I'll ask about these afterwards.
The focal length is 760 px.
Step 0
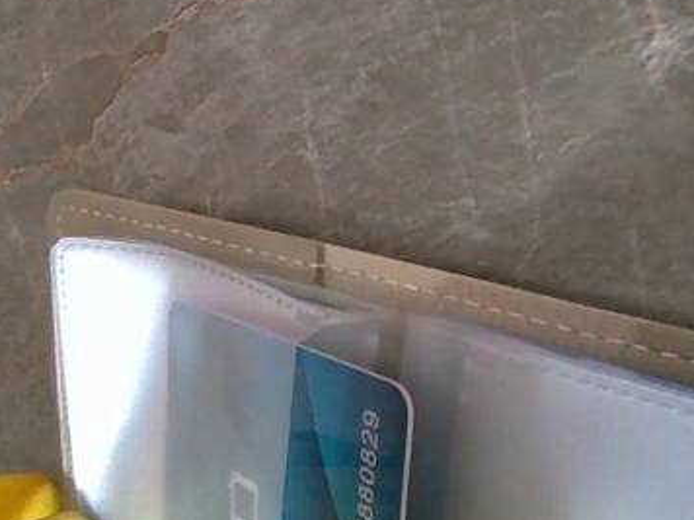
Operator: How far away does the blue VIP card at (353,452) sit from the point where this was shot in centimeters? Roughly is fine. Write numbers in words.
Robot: Nine centimetres
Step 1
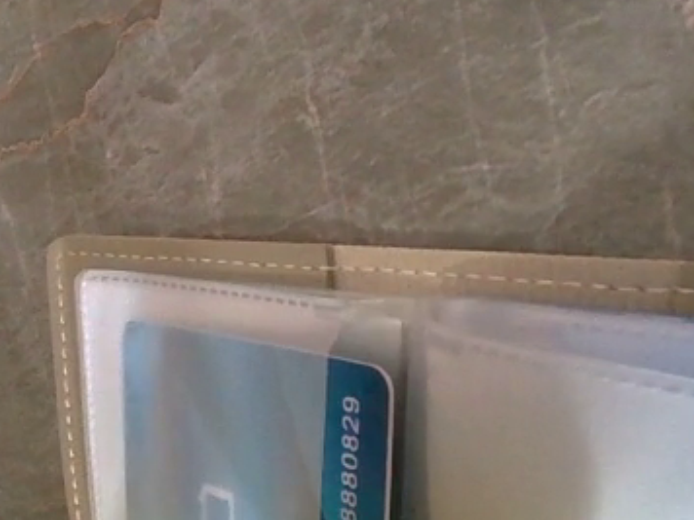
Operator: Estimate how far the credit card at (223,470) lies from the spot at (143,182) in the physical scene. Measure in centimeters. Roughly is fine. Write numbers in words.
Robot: Five centimetres
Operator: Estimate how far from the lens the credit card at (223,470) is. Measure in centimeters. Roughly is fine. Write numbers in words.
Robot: Eleven centimetres
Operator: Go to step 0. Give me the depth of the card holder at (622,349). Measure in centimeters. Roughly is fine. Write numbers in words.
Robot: Nine centimetres
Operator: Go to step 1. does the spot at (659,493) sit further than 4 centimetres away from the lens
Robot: Yes
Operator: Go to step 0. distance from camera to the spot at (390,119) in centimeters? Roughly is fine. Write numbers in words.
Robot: Eleven centimetres
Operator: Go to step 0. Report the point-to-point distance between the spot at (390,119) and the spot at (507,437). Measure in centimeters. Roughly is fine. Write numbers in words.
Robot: Five centimetres
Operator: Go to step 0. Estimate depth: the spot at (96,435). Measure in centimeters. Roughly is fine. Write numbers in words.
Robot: Fourteen centimetres
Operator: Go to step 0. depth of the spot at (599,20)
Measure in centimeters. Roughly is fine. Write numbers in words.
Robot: Nine centimetres
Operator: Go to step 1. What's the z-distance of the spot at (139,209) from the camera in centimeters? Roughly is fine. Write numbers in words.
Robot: Thirteen centimetres
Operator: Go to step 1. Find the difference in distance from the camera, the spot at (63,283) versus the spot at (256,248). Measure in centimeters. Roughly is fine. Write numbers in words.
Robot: Three centimetres
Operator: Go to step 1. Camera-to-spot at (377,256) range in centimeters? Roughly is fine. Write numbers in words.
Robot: Ten centimetres
